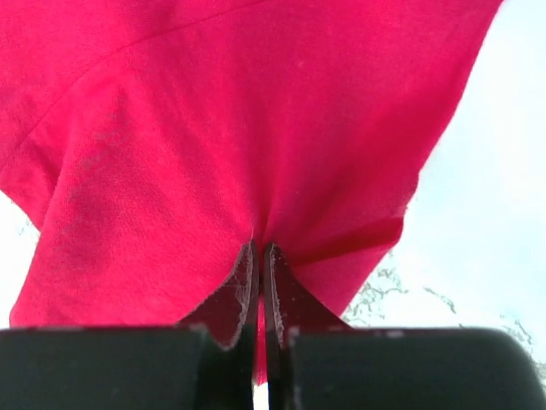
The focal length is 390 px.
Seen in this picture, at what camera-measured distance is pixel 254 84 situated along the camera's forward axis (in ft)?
0.441

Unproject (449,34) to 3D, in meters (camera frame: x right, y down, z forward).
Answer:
(0.055, -0.053, 0.122)

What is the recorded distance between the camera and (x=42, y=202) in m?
0.157

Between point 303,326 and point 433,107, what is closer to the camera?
point 303,326

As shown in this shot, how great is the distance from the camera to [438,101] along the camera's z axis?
0.129m

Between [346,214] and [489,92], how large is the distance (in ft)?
0.203

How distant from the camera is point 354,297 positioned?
15.6cm

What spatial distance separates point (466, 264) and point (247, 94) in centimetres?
10.2

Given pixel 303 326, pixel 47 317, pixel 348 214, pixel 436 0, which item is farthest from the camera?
pixel 47 317

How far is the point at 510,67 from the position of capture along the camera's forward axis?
0.413 ft

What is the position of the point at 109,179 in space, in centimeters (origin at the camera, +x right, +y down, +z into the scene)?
(-6.2, -1.0, 14.7)

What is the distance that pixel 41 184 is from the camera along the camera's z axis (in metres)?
0.155

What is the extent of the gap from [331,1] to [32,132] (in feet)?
0.400

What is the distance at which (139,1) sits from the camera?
0.131 m

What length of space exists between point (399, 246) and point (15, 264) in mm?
162

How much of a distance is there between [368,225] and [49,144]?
5.00 inches

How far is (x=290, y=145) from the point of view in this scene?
0.446 feet

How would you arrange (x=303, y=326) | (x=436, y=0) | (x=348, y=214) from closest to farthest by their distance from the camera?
(x=303, y=326) < (x=436, y=0) < (x=348, y=214)

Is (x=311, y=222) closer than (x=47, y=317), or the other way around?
(x=311, y=222)

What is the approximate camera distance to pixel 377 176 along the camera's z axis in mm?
138

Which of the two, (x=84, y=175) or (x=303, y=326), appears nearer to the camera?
(x=303, y=326)

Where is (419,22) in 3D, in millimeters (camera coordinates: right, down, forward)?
(46, -57, 121)

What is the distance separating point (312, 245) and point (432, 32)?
0.266 feet
